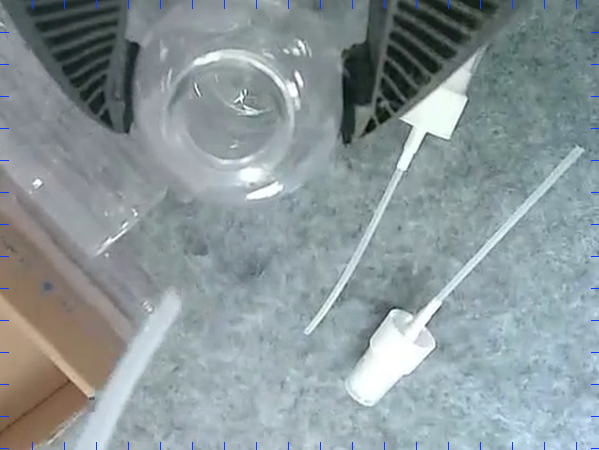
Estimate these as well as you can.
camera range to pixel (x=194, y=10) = 0.128 m
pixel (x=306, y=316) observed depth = 0.284 m
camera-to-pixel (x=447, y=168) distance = 0.253 m
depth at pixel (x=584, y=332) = 0.276 m
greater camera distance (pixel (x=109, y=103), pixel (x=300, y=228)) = pixel (x=300, y=228)
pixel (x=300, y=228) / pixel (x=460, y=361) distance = 0.096 m
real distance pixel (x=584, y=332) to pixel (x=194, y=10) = 0.227 m
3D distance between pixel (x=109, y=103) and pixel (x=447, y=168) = 0.166 m
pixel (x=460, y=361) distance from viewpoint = 0.286 m
